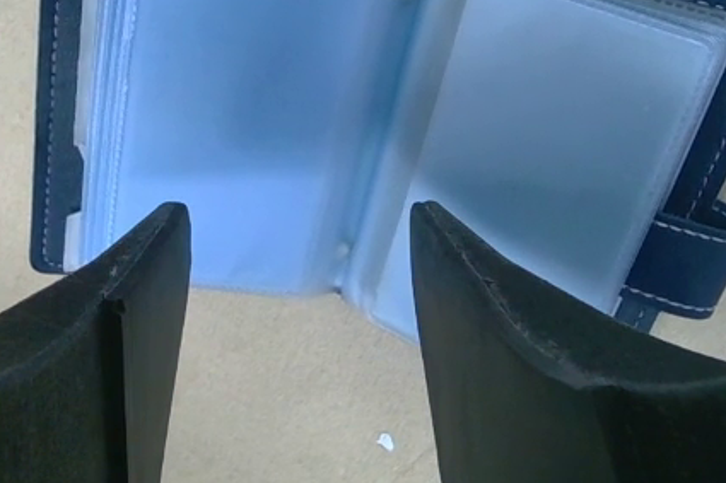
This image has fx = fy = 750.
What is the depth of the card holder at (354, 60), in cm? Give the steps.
Real size ≈ 14.9 cm
Opposite edges: (41, 57), (722, 177)
Apparent size = √((722 − 41)² + (177 − 57)²) = 691 px
Depth = focal length × real size ÷ apparent size = 750 × 14.9 ÷ 691 = 16.2 cm
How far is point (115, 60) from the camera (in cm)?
16.0
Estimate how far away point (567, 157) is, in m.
0.157
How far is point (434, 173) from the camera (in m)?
0.173
